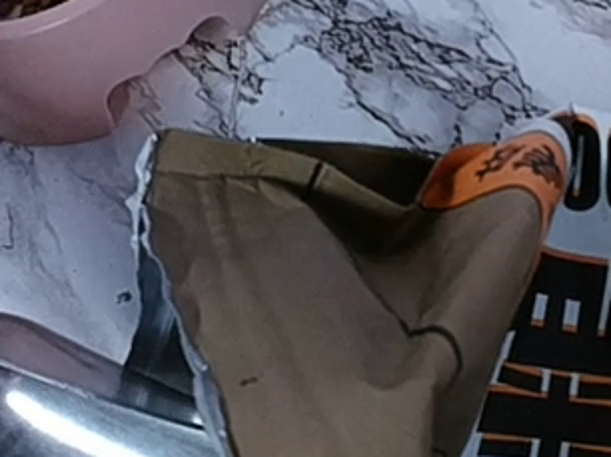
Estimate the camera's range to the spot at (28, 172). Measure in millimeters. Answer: Around 246 millimeters
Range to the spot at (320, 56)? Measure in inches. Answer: Around 9.5 inches
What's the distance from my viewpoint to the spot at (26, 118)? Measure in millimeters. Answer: Around 235 millimeters
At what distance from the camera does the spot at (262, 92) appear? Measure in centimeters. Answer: Around 24.1 centimeters
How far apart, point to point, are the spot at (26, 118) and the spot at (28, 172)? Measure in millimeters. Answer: Around 22 millimeters
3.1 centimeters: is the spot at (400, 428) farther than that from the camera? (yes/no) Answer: Yes
